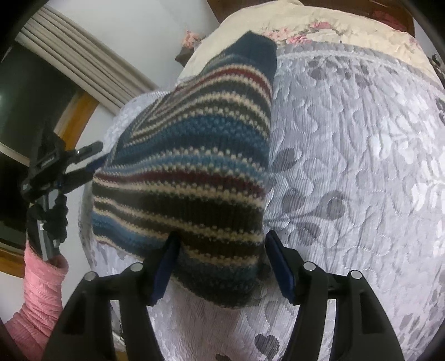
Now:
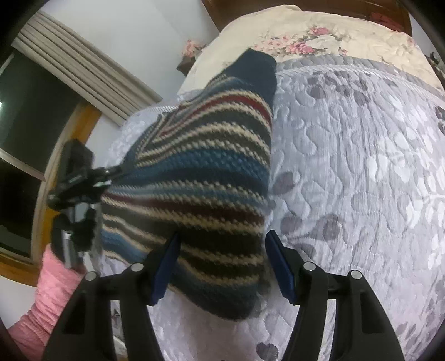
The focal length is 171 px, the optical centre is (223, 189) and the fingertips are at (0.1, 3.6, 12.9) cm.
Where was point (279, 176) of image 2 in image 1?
[280, 153]
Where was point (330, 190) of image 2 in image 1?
[333, 167]
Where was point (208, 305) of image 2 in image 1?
[203, 290]
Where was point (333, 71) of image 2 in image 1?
[334, 56]
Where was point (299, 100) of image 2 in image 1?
[300, 81]
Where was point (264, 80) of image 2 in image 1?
[264, 59]
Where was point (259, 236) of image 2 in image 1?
[259, 210]
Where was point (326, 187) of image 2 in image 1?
[329, 163]
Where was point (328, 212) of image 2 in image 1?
[333, 189]
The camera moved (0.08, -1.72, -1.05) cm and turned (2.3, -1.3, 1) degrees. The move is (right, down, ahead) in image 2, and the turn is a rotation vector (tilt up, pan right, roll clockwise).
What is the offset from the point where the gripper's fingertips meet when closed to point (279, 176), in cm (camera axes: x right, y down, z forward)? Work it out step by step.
Same point in image 1: (280, 153)
Lens distortion: too large to triangulate
Depth ~ 17.3 cm
Right of the camera ~ 5.9 cm
Down from the camera ~ -1.4 cm
From the fingertips = (right, down, depth) - fingertips = (5.9, -1.4, 17.3) - (0.1, 3.6, 12.9) = (5.8, -5.0, 4.4) cm
Would the fingertips close on that exact spot? no
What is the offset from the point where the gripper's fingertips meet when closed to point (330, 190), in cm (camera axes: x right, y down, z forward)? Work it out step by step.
Same point in image 1: (333, 167)
Lens distortion: too large to triangulate
Depth ~ 13.6 cm
Right of the camera ~ 9.9 cm
Down from the camera ~ 0.1 cm
From the fingertips = (right, down, depth) - fingertips = (9.9, 0.1, 13.6) - (0.1, 3.6, 12.9) = (9.8, -3.5, 0.7) cm
Would the fingertips close on that exact spot? no
